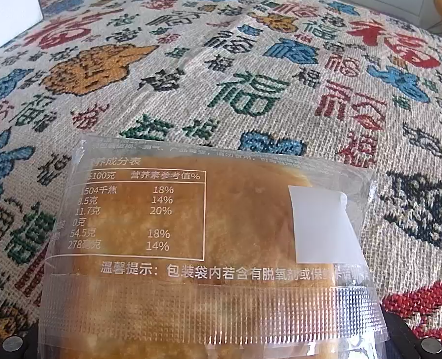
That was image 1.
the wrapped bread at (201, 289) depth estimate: 0.070 m
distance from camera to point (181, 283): 0.071 m
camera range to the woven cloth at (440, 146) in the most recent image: 0.169 m
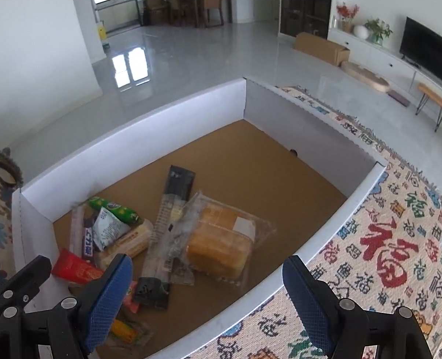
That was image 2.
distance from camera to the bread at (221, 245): 0.235 m
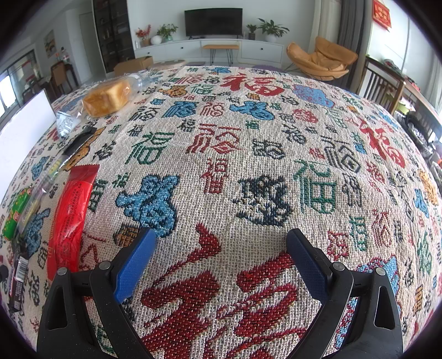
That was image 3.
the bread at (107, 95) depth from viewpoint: 0.201 m
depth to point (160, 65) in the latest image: 2.014 m
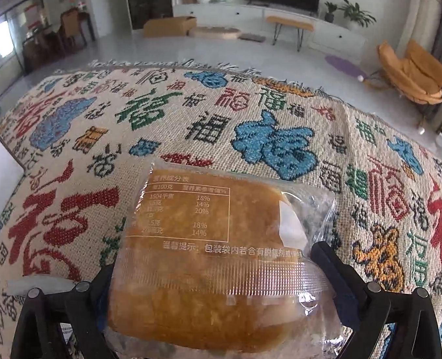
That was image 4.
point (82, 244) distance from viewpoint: 0.109 m
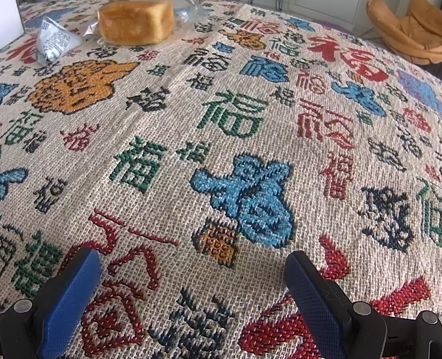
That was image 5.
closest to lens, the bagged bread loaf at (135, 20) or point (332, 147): Point (332, 147)
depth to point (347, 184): 0.155 m
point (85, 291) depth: 0.085 m
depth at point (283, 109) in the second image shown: 0.377 m
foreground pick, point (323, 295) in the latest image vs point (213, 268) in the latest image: Point (323, 295) in the latest image
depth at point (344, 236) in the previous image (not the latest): 0.111 m
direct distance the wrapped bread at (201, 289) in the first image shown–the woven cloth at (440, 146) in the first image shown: 0.193 m
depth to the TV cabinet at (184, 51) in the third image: 1.971 m
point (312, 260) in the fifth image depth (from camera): 0.121 m
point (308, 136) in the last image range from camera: 0.172 m
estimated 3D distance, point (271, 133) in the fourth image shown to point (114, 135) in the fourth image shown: 0.144 m
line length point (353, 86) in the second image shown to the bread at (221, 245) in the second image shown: 2.260 m
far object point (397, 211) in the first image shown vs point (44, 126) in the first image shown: Point (44, 126) in the first image shown
